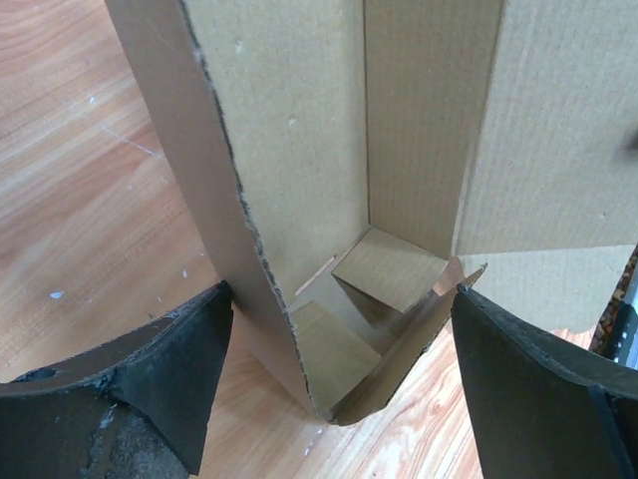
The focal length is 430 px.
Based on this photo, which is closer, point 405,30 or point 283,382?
point 405,30

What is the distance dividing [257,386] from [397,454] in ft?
0.245

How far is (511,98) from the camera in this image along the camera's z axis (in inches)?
5.71

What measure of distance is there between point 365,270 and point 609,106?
0.397ft

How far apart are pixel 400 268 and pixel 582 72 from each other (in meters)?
0.110

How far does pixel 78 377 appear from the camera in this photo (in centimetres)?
7.3

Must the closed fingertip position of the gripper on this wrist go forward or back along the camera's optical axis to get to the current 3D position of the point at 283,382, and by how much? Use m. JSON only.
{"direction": "forward", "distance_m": 0.024}

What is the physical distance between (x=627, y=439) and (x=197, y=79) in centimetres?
9.4

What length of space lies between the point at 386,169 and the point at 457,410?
13.0 centimetres

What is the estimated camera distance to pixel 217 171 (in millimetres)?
102

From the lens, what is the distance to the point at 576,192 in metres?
0.171

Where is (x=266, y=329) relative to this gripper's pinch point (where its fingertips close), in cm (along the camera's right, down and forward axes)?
(-2.5, 1.1, -0.5)

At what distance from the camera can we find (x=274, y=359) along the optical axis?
15.9 cm

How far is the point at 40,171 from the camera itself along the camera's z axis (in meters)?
0.183

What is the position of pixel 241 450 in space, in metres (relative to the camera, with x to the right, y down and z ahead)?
(-0.031, 0.086, 0.177)

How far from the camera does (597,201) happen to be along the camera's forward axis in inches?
6.87

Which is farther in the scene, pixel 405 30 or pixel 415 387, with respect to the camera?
pixel 415 387

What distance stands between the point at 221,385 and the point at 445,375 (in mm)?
114

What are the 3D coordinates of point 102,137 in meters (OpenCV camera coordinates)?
(-0.096, -0.045, 0.197)

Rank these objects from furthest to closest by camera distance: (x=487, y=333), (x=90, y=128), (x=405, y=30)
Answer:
1. (x=90, y=128)
2. (x=405, y=30)
3. (x=487, y=333)

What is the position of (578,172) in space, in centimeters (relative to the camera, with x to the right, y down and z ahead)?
(10.3, -2.7, 16.4)

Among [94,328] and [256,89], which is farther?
[94,328]

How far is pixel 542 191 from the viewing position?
17.2cm

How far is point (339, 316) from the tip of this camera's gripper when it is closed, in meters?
0.058

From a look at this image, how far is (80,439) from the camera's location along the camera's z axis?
0.064 m

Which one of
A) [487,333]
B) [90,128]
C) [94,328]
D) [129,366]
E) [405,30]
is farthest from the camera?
[90,128]

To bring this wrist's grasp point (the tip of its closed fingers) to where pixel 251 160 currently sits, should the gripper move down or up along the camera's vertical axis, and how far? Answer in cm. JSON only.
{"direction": "up", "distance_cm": 4.5}
